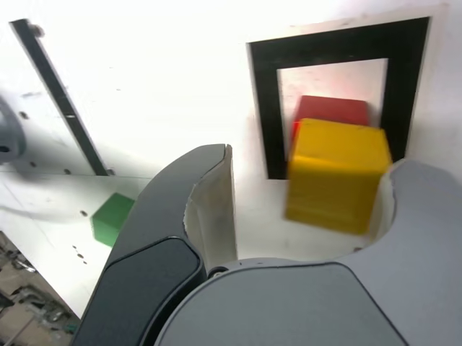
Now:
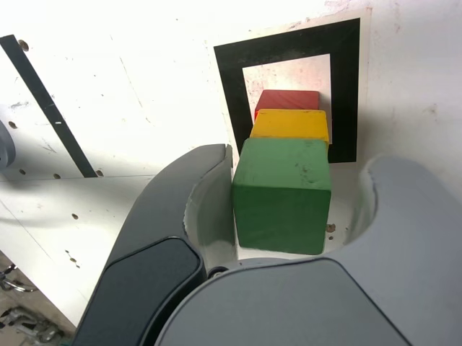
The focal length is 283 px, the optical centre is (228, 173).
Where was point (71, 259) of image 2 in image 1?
[78, 254]
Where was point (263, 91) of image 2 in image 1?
[301, 97]
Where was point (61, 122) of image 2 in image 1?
[74, 115]
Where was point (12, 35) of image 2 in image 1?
[25, 19]
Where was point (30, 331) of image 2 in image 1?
[38, 310]
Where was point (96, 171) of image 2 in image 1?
[107, 170]
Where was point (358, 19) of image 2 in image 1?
[426, 19]
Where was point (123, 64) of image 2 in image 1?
[143, 57]
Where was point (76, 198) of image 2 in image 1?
[85, 195]
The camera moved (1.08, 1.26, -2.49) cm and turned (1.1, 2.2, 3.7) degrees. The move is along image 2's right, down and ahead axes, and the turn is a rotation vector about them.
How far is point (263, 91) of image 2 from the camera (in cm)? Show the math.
Match in image 1: (301, 97)
Lens distortion: small
Corrected for the turn = (301, 97) rotated by (-1.1, -2.2, -3.7) degrees = (284, 99)
Disparity in x = 284 − 263 = 21 px
Pixels from centre = 284 − 228 = 56 px
Depth = (focal length × move right − pixels from centre × move ahead) ÷ disparity = (283 × 1.08 − 56 × (-2.49)) ÷ 21 = (305.64 − (-139.44)) ÷ 21 = 445.08 ÷ 21 = 21.2 cm
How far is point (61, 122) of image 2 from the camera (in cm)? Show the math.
Match in image 1: (74, 115)
Lens distortion: small
Corrected for the turn = (74, 115) rotated by (-1.1, -2.2, -3.7) degrees = (57, 130)
Disparity in y = 130 − 122 = 8 px, too small to triangulate
Depth ≈ 28.1 cm
